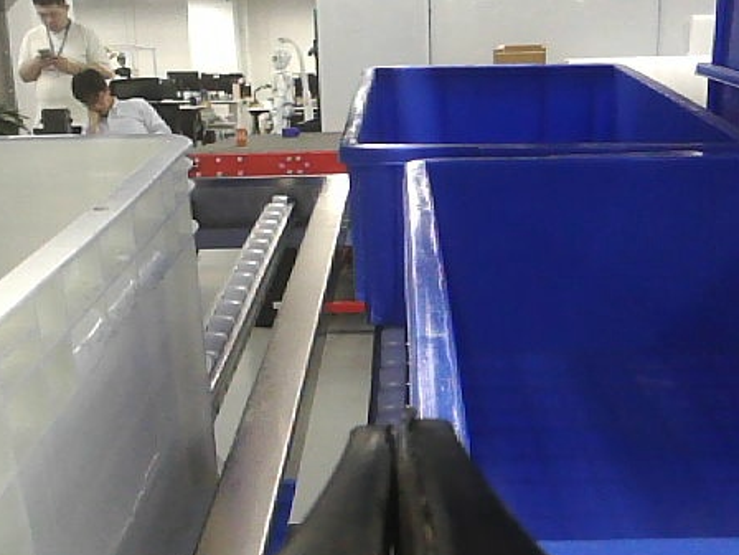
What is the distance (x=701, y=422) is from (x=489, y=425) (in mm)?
144

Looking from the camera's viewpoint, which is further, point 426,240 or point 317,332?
point 317,332

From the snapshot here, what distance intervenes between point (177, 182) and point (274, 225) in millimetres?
611

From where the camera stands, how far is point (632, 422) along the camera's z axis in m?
0.552

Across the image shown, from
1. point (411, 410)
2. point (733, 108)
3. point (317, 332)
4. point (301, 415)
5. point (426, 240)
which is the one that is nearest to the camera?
point (411, 410)

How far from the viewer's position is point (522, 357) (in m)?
0.646

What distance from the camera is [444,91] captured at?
1.013 m

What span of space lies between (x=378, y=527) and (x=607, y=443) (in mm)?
474

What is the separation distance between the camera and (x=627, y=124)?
94.7 centimetres

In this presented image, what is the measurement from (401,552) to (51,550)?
0.715 feet

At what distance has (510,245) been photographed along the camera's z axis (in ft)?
2.063

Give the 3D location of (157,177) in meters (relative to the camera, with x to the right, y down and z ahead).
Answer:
(-0.096, -0.046, 0.376)

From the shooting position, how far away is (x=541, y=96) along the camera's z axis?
99.9 centimetres

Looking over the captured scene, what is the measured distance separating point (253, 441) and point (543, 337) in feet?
0.828

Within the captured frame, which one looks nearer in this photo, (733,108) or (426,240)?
(426,240)

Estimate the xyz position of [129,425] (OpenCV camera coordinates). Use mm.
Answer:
(-104, 64, 363)

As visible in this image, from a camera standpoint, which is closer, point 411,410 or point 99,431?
point 411,410

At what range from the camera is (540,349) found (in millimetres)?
653

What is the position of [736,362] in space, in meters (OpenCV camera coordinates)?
(0.285, 0.066, 0.630)

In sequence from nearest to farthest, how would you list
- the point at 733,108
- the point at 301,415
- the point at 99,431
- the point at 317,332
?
the point at 99,431
the point at 301,415
the point at 317,332
the point at 733,108

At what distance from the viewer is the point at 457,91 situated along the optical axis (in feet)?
3.317

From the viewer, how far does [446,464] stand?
0.333 feet

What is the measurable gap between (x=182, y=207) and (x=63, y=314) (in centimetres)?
14.9
